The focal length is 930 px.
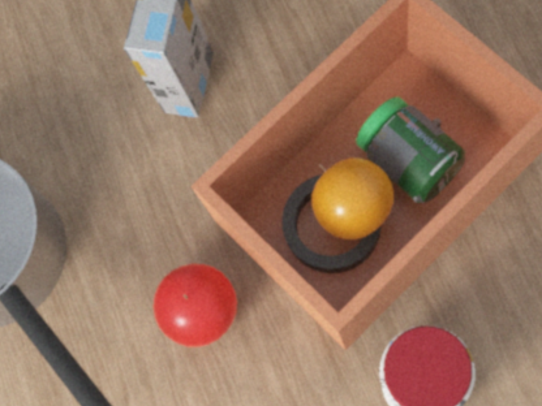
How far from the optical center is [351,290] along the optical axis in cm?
96.5

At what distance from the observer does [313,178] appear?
0.981m

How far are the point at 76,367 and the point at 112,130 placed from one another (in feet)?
0.987

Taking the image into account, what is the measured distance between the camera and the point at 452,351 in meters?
0.841

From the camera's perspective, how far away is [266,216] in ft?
3.285

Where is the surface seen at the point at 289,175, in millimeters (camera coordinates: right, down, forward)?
(21, -30, 1011)

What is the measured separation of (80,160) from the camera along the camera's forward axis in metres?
1.052

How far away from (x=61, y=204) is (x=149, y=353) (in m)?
0.196

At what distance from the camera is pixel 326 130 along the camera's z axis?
102.1 cm

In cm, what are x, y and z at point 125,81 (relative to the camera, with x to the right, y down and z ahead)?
(-16.6, -14.0, 107.4)

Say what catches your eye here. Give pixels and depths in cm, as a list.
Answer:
- jar (426, 374): 83.8 cm
- box (170, 44): 90.8 cm

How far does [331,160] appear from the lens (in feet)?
3.313

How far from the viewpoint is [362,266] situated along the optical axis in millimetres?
971
